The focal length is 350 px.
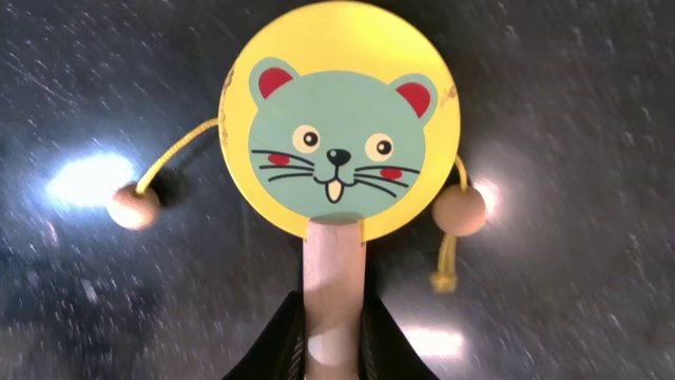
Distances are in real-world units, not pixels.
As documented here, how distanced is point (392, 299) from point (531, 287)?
0.129ft

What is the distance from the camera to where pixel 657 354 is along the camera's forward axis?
0.102m

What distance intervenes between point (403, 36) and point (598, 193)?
0.211ft

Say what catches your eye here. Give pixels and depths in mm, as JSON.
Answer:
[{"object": "yellow cat-face drum toy", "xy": [340, 137], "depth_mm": 75}]

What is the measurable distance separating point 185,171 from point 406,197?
0.197 ft

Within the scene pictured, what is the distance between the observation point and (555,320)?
0.101 meters

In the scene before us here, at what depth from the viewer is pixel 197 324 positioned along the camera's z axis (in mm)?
113

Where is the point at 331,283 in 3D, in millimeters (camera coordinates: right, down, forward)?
(-1, 21, 79)

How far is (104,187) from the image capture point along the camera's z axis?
0.099 metres

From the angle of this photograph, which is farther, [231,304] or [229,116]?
[231,304]

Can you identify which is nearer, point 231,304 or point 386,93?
point 386,93

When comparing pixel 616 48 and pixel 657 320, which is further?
pixel 657 320

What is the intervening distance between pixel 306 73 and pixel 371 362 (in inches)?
2.37

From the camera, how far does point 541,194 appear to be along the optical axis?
0.291 feet

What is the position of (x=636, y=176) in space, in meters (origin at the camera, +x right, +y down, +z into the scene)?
(0.075, -0.004, 0.085)

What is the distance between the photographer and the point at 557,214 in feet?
0.295

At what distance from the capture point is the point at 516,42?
7.8 centimetres

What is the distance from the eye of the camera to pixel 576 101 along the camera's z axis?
8.1 cm
